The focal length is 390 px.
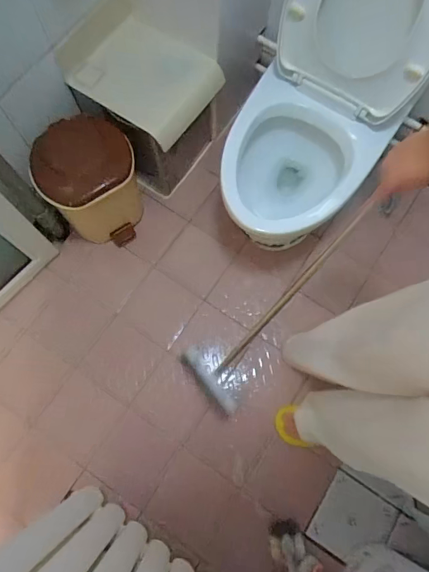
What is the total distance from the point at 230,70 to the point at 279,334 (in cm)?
87.9

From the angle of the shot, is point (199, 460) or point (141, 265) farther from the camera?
point (141, 265)

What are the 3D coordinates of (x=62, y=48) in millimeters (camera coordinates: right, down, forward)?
(-365, -569, 946)

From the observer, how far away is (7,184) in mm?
961

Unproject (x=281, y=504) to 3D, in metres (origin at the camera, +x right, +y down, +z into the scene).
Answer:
(0.186, 0.602, 1.089)

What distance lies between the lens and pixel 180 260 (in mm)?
1287

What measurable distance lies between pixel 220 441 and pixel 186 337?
322 mm

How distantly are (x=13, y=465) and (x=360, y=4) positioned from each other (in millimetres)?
1495

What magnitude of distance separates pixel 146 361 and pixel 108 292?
25.7cm

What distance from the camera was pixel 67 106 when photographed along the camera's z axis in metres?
1.033

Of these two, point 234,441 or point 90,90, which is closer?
point 90,90

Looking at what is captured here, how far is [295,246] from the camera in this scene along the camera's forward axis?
4.193 feet

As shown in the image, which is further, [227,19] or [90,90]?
[227,19]

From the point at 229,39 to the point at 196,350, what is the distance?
0.968 meters

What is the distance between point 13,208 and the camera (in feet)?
3.328

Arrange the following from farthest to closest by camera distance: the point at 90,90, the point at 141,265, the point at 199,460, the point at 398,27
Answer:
the point at 141,265
the point at 199,460
the point at 90,90
the point at 398,27

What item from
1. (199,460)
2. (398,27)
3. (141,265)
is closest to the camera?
(398,27)

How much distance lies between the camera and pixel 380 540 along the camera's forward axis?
1.011 metres

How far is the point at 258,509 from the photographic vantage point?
3.558ft

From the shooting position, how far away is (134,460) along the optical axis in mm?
1131

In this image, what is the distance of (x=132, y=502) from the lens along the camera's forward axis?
3.535 ft

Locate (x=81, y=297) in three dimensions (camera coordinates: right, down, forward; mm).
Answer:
(-430, 37, 1274)

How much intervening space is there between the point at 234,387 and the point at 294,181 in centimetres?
64.1
